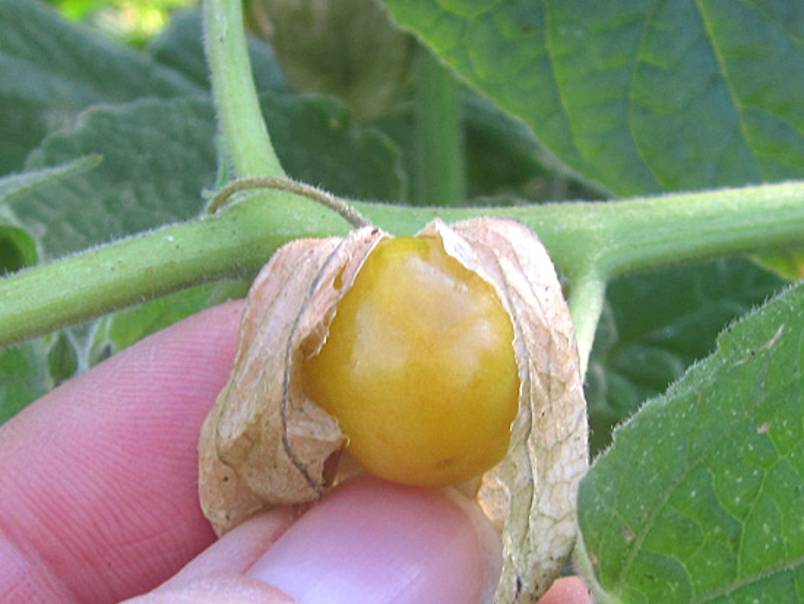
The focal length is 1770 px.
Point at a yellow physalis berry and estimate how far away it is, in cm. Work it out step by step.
Position in the image: (420, 366)
Opposite edges: (396, 237), (437, 483)
Size in pixels = √((437 - 396)² + (483 - 237)²) = 249 px
Real size ≈ 1.9 cm
Depth = focal length × real size / size in pixels = 1770 × 1.9 / 249 = 13.5 cm
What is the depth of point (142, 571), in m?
0.178
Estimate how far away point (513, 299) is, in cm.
13.4
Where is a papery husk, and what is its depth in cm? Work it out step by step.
Position in the image: (310, 440)
Opposite edges: (234, 370), (585, 429)
Size in pixels = √((585 - 234)² + (429 - 370)²) = 356 px
Real size ≈ 2.7 cm
Depth = focal length × real size / size in pixels = 1770 × 2.7 / 356 = 13.4 cm
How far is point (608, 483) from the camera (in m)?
0.133
